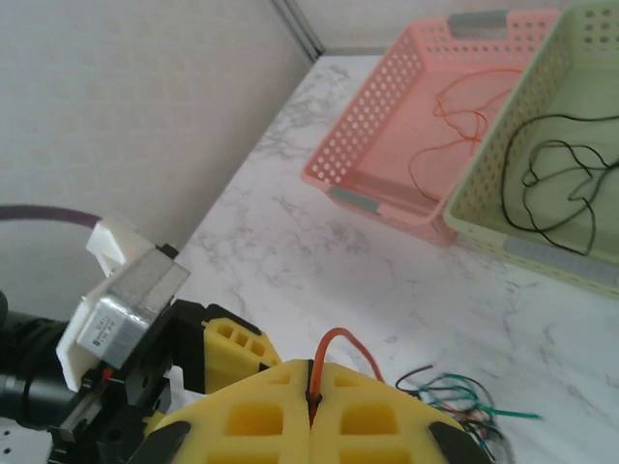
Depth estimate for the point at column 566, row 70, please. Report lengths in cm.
44.6cm

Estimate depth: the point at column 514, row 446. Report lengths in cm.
32.0cm

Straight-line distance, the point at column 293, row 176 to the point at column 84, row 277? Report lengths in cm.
42.2cm

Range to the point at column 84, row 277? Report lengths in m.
0.689m

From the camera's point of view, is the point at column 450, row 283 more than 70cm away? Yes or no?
no

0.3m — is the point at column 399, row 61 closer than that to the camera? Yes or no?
no

